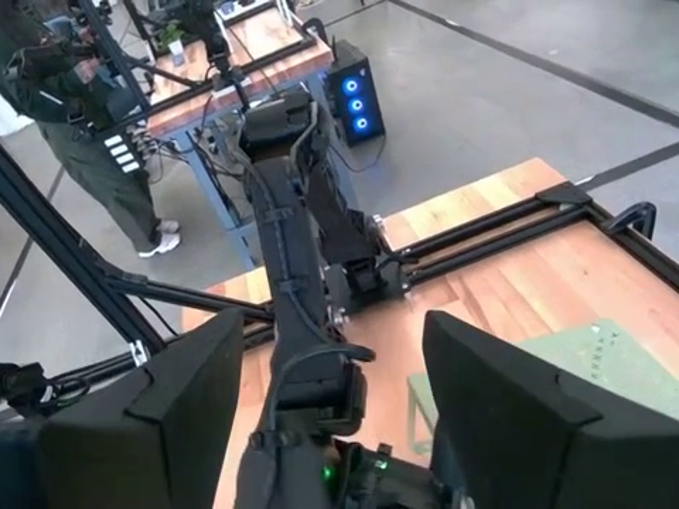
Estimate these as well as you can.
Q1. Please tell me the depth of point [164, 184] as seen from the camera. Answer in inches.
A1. 123.5 inches.

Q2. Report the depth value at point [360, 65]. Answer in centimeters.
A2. 253.1 centimeters.

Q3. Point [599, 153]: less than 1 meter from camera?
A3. No.

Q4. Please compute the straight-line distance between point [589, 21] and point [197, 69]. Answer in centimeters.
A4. 262.0 centimeters.

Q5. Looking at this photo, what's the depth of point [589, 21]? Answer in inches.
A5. 122.7 inches.

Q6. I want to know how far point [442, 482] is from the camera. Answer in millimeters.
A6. 342 millimeters.

